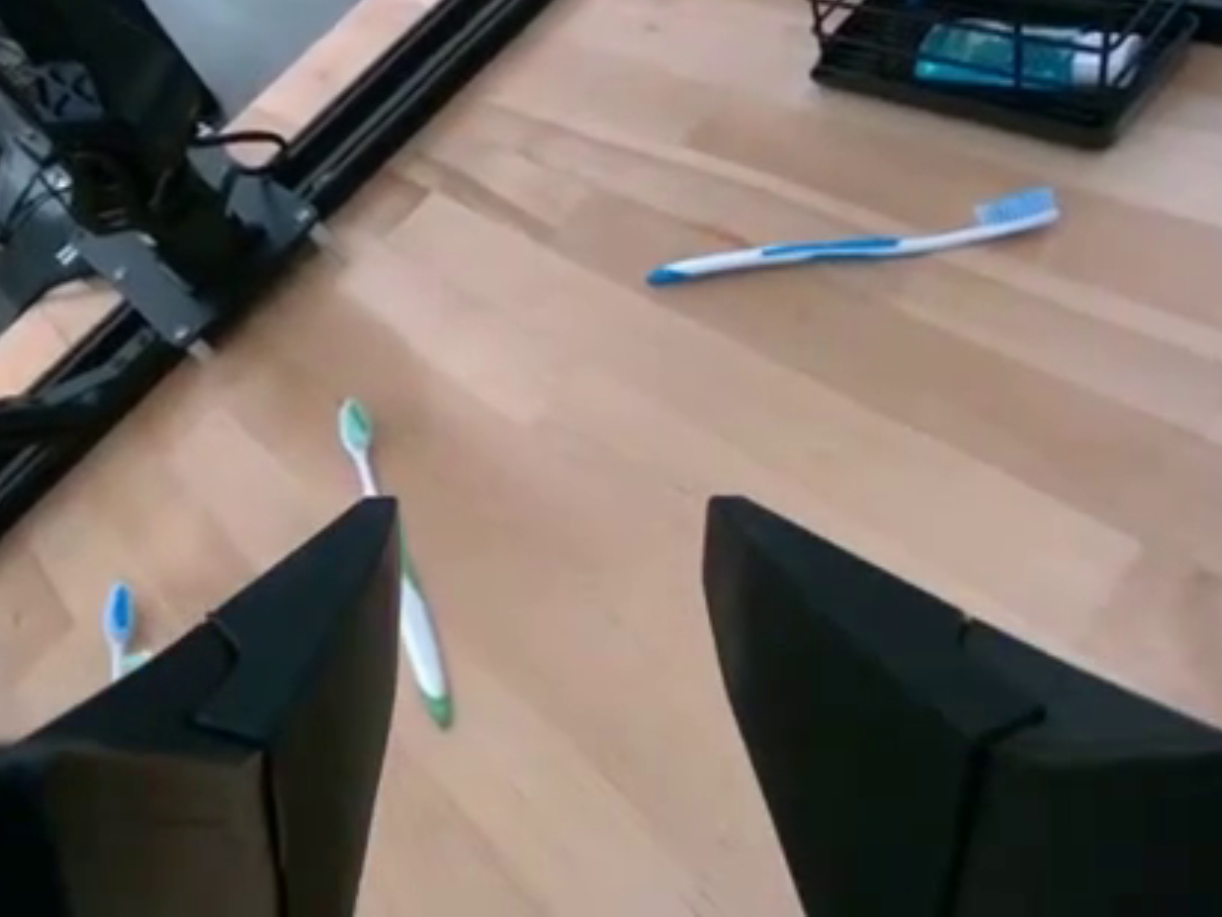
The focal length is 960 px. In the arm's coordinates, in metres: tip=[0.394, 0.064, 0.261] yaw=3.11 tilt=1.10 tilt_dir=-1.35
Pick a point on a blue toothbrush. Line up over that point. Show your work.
Blue toothbrush: at (867, 241)
Going straight down, the gripper lands: below the image
Error right in the image ≈ 0.064 m
Error up in the image ≈ 0.279 m
Image right, in the arm's axes = (cos(yaw), sin(yaw)) = (cos(3.11), sin(3.11)) = (-1.000, 0.032)
Image up, in the arm's axes = (-sin(yaw), cos(yaw)) = (-0.032, -1.000)
Move = error right · image right + error up · image up = 0.064 · (-1.000, 0.032) + 0.279 · (-0.032, -1.000) = (-0.073, -0.277) m
Target = tip + move = (0.394, 0.064) + (-0.073, -0.277) = (0.321, -0.213) m
Length of the move = √((-0.073)² + (-0.277)²) = 0.286 m
Lined up already (within 0.02 m)? 0.286 ≥ 0.02, so no
